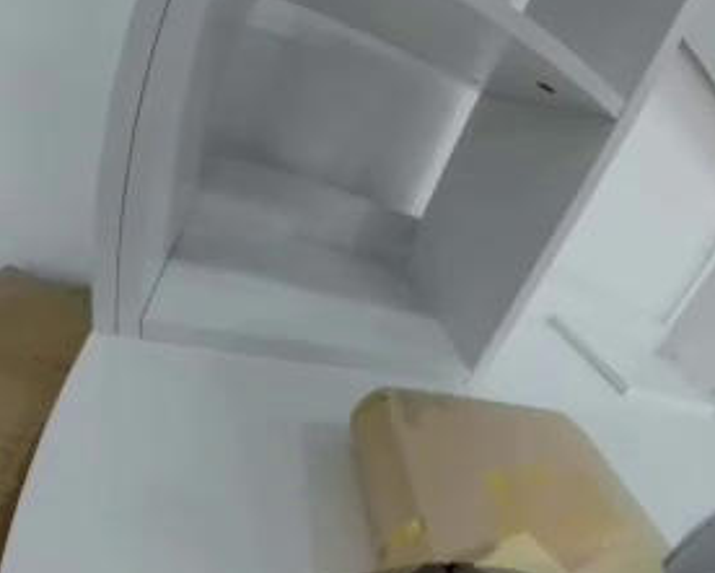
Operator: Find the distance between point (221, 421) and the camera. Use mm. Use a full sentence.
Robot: Point (221, 421) sits 205 millimetres from the camera.
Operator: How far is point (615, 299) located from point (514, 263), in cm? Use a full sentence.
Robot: The estimated distance from point (514, 263) to point (615, 299) is 51.1 centimetres.
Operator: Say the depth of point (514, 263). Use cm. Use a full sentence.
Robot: Point (514, 263) is at a depth of 31.0 centimetres.
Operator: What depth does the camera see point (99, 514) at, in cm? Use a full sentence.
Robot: Measured from the camera, point (99, 514) is 13.6 centimetres away.
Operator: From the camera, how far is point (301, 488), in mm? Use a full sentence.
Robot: The camera sees point (301, 488) at a depth of 180 millimetres.
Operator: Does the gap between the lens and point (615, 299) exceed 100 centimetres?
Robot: No.
